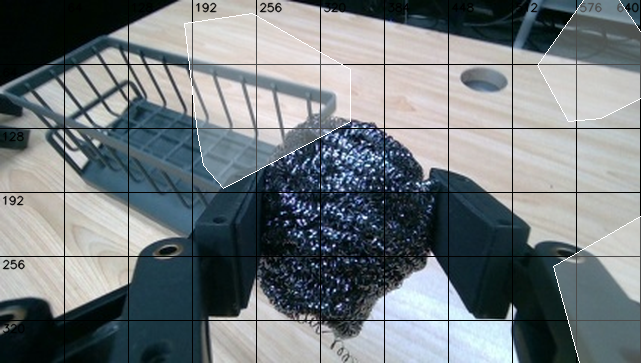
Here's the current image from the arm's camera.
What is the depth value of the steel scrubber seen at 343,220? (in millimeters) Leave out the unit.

81

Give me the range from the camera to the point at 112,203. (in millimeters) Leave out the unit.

294

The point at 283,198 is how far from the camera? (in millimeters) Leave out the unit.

86

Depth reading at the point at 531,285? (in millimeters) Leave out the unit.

65

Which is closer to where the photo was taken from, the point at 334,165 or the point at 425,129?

point at 334,165

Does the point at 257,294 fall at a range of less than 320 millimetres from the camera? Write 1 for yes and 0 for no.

1

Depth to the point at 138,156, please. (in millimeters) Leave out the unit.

188

